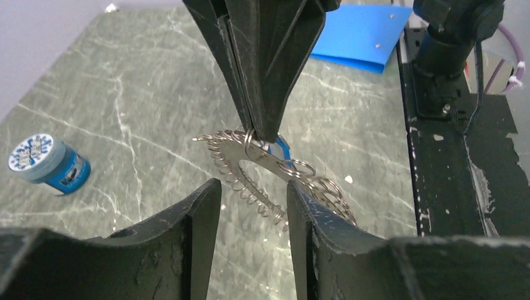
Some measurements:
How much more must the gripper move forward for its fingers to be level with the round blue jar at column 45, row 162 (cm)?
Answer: 12.0
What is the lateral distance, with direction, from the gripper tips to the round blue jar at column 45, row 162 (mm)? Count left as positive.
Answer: 274
